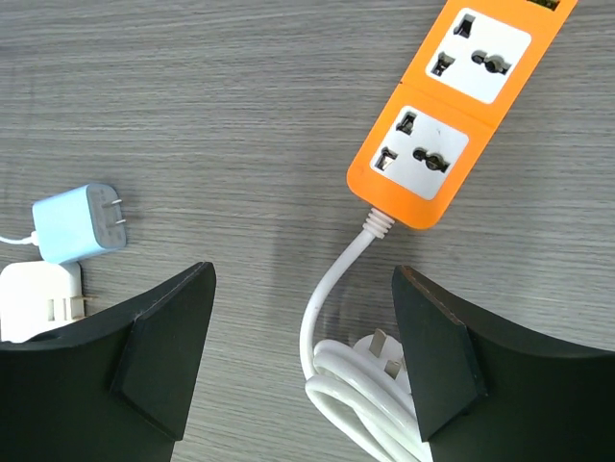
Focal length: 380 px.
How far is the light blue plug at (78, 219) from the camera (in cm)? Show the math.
Real size ≈ 4.1 cm
Opposite edges: (71, 191), (88, 257)
Size in pixels = √((88 - 71)² + (257 - 191)²) = 68 px
Distance from the camera = focal length · real size / size in pixels = 380 · 4.1 / 68 = 22.9 cm
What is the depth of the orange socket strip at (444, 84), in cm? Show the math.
Real size ≈ 4.8 cm
Opposite edges: (412, 63), (501, 120)
Size in pixels = √((501 - 412)² + (120 - 63)²) = 106 px
Distance from the camera = focal length · real size / size in pixels = 380 · 4.8 / 106 = 17.2 cm
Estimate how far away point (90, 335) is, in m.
0.077
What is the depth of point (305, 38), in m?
0.218
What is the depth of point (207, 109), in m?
0.233
